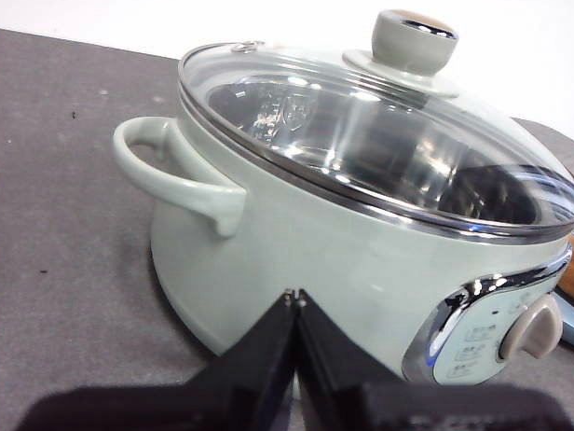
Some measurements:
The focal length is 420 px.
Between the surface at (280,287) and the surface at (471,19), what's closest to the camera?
Pretty sure it's the surface at (280,287).
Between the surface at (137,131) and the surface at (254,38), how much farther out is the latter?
It's 52.7 centimetres farther away.
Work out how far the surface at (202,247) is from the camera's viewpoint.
21.4 centimetres.
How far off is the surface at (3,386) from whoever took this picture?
20.9 centimetres, roughly.
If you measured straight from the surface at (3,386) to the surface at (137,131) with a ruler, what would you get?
Somewhere around 14.1 centimetres.
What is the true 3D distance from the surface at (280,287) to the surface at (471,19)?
Somewhere around 83.6 centimetres.
